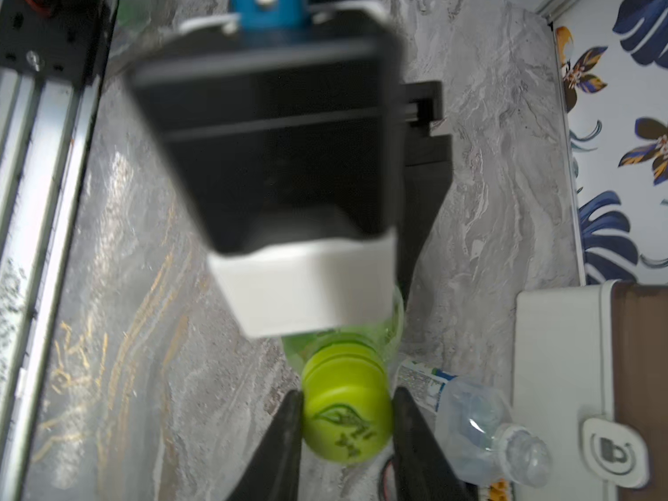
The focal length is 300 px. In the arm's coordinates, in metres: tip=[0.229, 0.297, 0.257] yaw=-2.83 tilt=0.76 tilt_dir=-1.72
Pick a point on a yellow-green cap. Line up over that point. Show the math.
Yellow-green cap: at (343, 378)
Going straight down, the gripper lands at: (351, 406)
Offset right in the image ≈ -0.008 m
Offset up in the image ≈ 0.011 m
Image right, in the arm's axes = (cos(yaw), sin(yaw)) = (cos(-2.83), sin(-2.83)) = (-0.952, -0.307)
Image up, in the arm's axes = (-sin(yaw), cos(yaw)) = (0.307, -0.952)
Move = offset right * image right + offset up * image up = -0.008 * (-0.952, -0.307) + 0.011 * (0.307, -0.952) = (0.011, -0.008) m
New position = tip + move = (0.229, 0.297) + (0.011, -0.008) = (0.240, 0.289) m
Length of the move = sqrt(0.011^2 + (-0.008)^2) = 0.014 m
Lined up already (within 0.02 m)? 0.014 < 0.02, so yes
